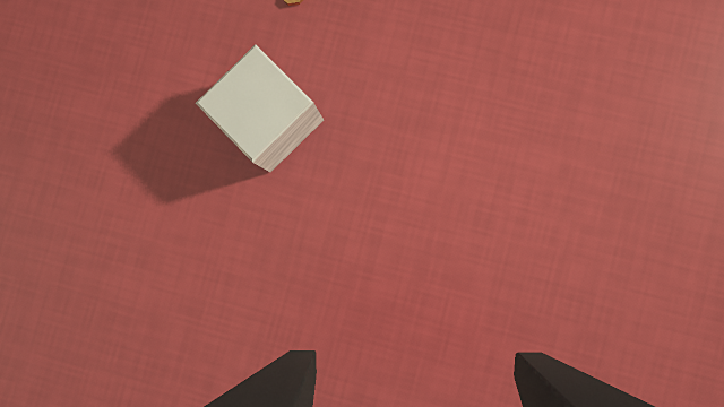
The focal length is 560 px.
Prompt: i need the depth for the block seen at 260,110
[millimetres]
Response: 174 millimeters

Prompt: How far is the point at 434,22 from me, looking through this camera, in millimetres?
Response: 199 millimeters

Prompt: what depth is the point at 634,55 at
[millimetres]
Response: 194 millimeters

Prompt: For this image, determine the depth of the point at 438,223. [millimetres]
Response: 194 millimeters

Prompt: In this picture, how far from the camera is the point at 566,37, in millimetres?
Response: 196 millimeters

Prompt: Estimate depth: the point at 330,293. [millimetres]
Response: 195 millimeters

